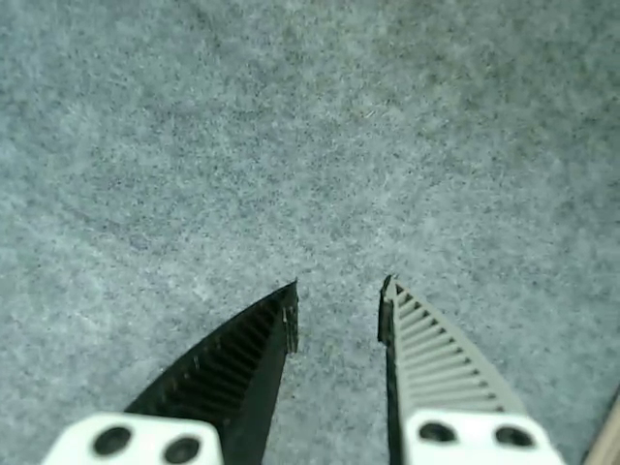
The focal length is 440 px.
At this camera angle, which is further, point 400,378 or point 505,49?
point 505,49

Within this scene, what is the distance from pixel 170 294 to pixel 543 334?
13.1 centimetres

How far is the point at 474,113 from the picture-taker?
15.0cm

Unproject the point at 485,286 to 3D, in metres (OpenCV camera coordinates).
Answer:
(0.063, 0.020, 0.154)

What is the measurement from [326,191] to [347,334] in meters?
0.05

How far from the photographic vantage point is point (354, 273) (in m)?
0.15

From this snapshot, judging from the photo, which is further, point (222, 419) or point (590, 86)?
point (590, 86)

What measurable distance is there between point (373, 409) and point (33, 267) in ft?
0.40

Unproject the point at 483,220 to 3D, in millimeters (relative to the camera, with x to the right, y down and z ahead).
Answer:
(62, -3, 152)

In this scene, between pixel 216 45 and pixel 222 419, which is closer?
pixel 222 419

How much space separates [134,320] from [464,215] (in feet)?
0.38

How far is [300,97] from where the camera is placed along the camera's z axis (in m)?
0.14

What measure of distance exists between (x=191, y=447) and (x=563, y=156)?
0.15 m

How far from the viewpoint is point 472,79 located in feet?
0.49

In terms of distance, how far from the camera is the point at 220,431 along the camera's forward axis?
0.08 m

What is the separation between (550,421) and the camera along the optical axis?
0.16 m

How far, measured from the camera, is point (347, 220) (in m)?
0.15

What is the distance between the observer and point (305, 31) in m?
0.14

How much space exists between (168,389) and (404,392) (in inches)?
1.78

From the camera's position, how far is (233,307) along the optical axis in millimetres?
147

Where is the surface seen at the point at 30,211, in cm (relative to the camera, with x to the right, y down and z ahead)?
(-8.7, -0.6, 13.9)
